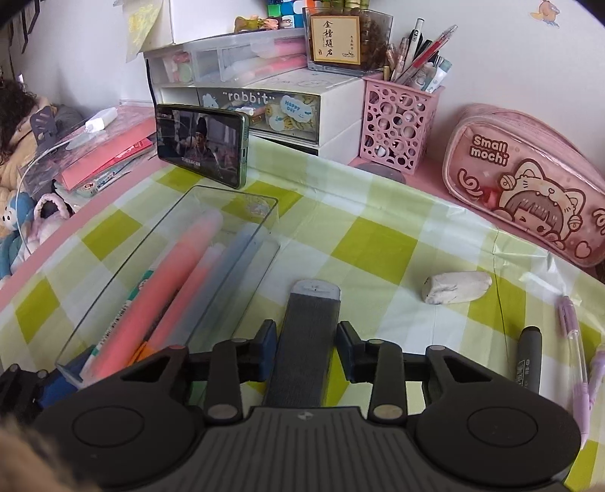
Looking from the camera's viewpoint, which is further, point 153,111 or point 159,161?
point 153,111

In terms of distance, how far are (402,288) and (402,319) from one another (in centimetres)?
2.5

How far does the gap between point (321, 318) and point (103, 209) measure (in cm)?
26.9

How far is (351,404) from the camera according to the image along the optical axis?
0.434 ft

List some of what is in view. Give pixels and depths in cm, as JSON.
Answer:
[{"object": "dark grey flat bar", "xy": [308, 333], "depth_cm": 14.1}, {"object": "black marker", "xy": [529, 360], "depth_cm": 12.8}, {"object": "pink pen holder", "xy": [397, 125], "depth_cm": 25.2}, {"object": "white eraser", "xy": [458, 288], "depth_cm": 16.2}, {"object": "pink pencil case", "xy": [529, 189], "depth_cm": 18.9}, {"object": "propped phone", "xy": [202, 146], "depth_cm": 26.0}]

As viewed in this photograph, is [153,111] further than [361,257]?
Yes

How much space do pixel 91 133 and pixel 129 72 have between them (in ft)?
0.591

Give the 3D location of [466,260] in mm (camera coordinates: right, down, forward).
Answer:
(132, -2, 202)

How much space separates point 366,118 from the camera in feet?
0.871

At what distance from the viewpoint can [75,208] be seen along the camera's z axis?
38.6 cm

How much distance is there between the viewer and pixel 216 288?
0.469 feet

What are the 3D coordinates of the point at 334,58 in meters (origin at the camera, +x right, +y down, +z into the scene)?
(0.031, -0.208, 0.230)

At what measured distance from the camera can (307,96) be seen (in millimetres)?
192

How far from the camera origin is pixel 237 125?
22.4cm

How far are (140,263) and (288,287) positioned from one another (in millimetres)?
123

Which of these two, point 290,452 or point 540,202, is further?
point 540,202

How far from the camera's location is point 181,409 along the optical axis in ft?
0.172

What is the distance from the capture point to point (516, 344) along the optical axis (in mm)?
152
